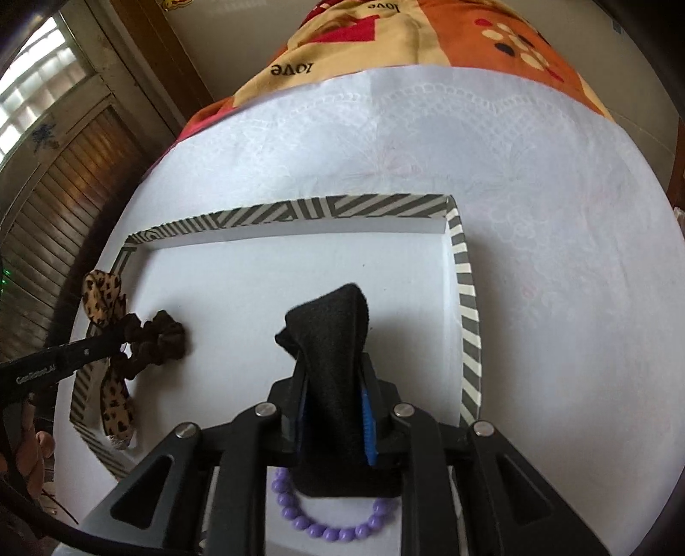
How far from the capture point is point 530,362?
0.12 m

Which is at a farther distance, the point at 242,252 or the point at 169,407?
the point at 242,252

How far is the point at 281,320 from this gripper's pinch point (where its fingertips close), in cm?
5.5

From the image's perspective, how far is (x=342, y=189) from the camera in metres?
0.19

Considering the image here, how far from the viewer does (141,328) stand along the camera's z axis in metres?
0.17

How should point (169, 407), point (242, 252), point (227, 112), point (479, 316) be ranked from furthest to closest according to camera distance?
point (227, 112)
point (242, 252)
point (169, 407)
point (479, 316)

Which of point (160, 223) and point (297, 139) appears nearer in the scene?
point (297, 139)

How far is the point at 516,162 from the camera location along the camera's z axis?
0.15 metres

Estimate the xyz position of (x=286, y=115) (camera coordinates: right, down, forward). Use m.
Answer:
(-0.045, -0.180, 0.222)

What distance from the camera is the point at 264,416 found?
73 mm

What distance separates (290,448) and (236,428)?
0.055 ft

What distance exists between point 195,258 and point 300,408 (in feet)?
0.65

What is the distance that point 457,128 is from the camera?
167mm

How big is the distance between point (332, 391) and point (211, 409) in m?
0.11

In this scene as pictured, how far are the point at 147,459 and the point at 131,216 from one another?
0.41 metres

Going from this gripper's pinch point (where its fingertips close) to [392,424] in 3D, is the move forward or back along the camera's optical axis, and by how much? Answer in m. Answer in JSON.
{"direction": "back", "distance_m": 0.056}

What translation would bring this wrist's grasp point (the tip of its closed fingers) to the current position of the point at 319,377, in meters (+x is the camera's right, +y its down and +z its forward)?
(-0.006, -0.003, -0.028)

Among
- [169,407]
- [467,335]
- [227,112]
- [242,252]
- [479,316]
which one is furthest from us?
[227,112]

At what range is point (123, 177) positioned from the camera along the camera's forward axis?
393mm

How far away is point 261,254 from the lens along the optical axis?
0.657ft

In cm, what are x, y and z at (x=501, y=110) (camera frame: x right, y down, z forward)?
(15.1, -16.0, 15.2)

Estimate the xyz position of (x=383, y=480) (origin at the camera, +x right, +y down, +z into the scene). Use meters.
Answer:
(0.020, 0.072, 0.080)

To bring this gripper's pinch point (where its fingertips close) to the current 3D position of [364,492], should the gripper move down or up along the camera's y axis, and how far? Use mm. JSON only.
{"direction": "down", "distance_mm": 43}

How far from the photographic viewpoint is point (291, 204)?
0.568 feet

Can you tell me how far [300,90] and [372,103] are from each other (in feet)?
0.30

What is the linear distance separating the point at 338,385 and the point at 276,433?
3.1cm
